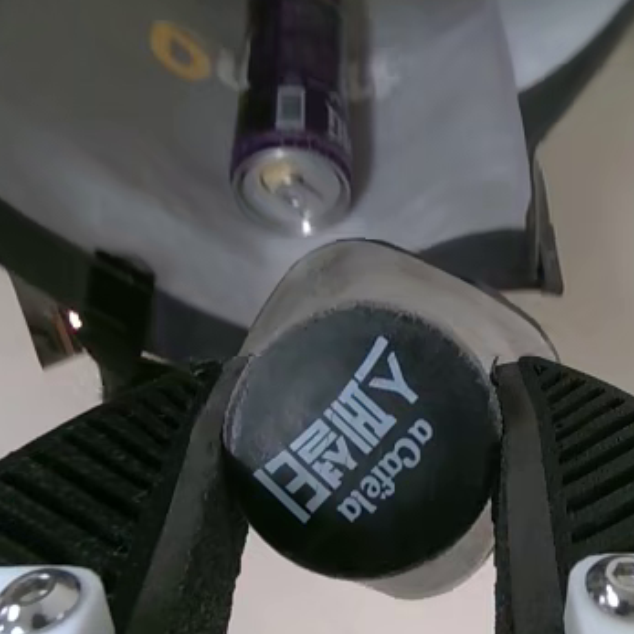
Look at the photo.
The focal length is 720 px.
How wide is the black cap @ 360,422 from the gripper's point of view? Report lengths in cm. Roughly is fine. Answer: 4cm
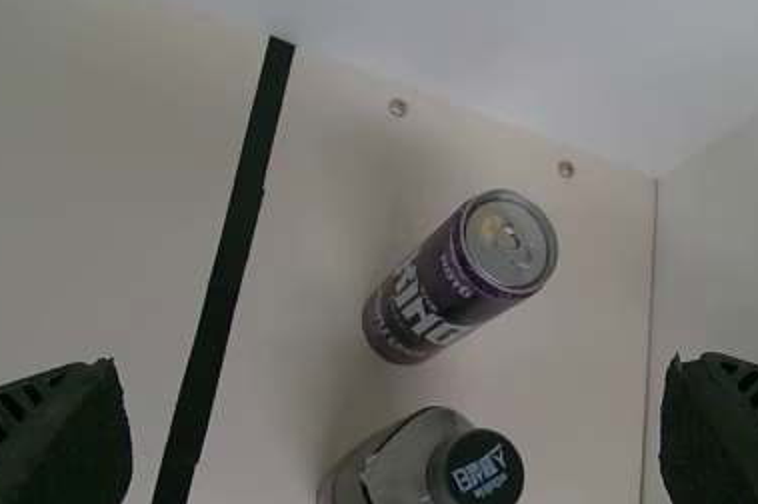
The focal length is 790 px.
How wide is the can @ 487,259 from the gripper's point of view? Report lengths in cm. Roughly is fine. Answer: 5cm
